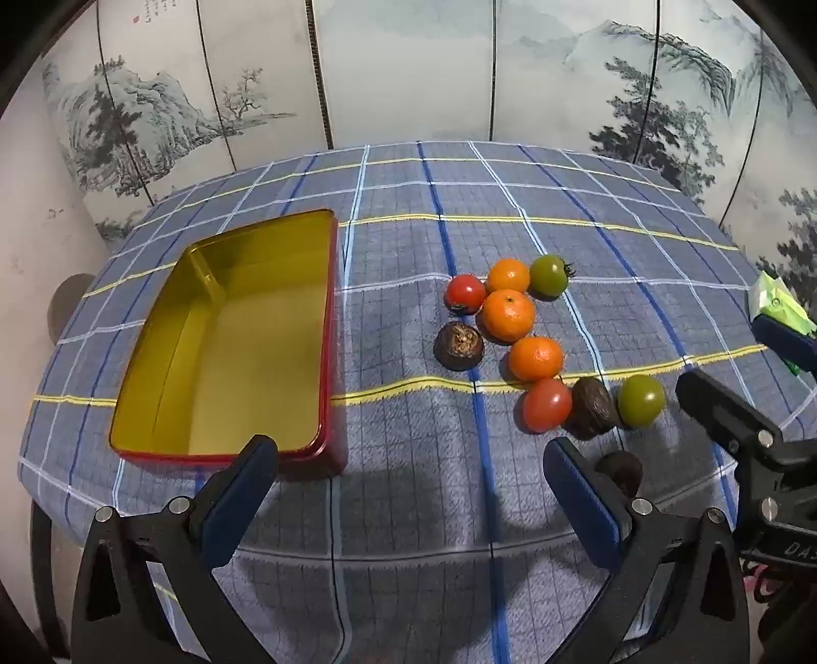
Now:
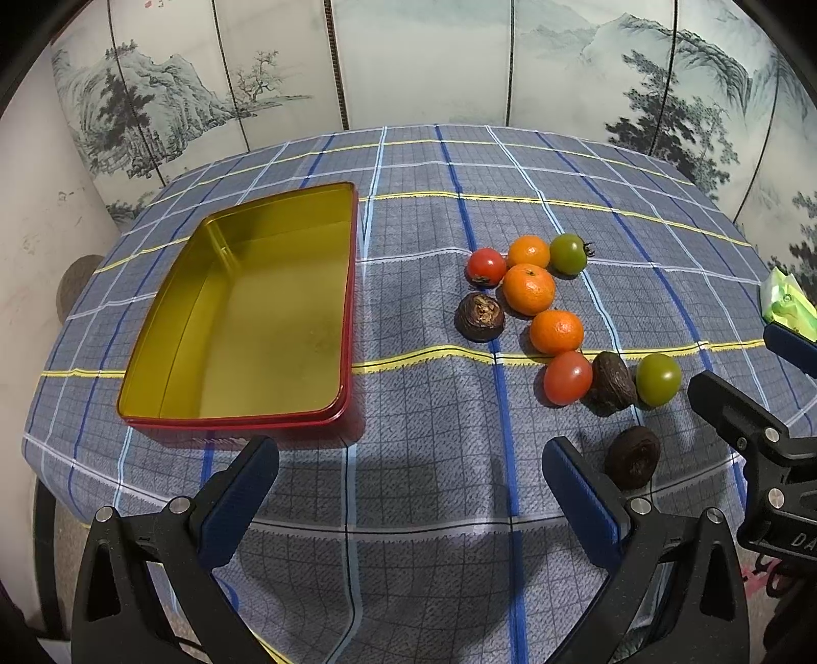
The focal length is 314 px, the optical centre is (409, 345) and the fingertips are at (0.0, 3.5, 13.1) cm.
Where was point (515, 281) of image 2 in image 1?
[494, 308]
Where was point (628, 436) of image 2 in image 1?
[609, 461]
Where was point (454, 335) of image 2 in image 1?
[433, 365]
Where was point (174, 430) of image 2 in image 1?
[165, 463]
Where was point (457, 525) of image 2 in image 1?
[438, 554]
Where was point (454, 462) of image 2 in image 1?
[433, 493]
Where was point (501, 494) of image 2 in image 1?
[480, 523]
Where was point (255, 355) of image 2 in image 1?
[240, 387]
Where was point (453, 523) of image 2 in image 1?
[434, 552]
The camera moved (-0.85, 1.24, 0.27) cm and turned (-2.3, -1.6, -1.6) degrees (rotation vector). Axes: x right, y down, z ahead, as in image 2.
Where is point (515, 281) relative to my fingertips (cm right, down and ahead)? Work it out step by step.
Match in image 1: (494, 308)
Lens distortion: too large to triangulate
Depth by eye: about 21.1 cm
Right of the camera: about 7.5 cm
Down from the camera: about -4.6 cm
Offset = (right, down, depth) - fingertips = (7.5, -4.6, 21.1) - (0.0, 3.5, 13.1) = (7.5, -8.1, 8.0) cm
Is that point where the fingertips would close? no
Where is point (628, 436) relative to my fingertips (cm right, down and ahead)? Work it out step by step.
Match in image 1: (609, 461)
Lens distortion: too large to triangulate
Depth by eye: about 14.1 cm
Right of the camera: about 12.5 cm
Down from the camera: about 5.2 cm
Offset = (right, down, depth) - fingertips = (12.5, 5.2, 14.1) - (0.0, 3.5, 13.1) = (12.5, 1.7, 1.0) cm
Is that point where the fingertips would close? no
